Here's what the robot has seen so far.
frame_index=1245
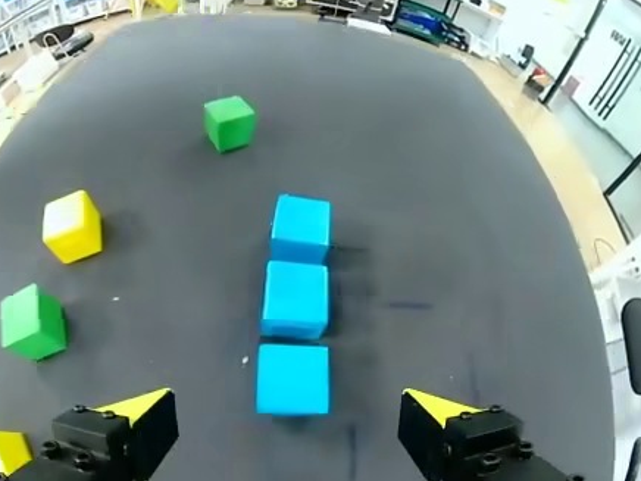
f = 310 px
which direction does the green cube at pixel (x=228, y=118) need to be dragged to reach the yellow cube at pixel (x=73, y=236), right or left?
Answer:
left
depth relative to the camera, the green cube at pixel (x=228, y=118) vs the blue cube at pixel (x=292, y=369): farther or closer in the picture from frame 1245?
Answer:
farther
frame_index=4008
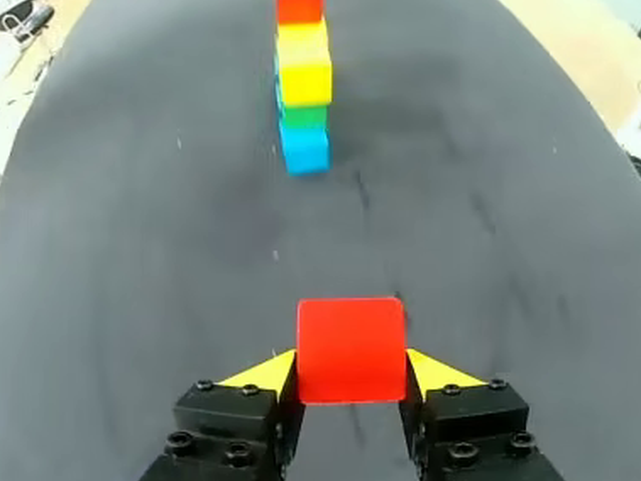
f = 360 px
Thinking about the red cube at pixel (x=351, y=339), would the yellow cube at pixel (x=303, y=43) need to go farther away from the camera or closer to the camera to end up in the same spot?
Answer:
closer
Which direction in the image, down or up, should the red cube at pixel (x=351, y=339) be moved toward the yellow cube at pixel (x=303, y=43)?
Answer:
up
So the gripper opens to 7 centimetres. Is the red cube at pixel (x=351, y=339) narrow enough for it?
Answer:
yep
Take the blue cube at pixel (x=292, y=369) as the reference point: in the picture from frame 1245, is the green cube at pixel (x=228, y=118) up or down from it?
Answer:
up
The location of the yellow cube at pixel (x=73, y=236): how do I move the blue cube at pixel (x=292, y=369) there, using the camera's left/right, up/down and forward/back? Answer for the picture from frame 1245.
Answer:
13.0 centimetres to the left / 6.5 centimetres up / 1.7 centimetres forward
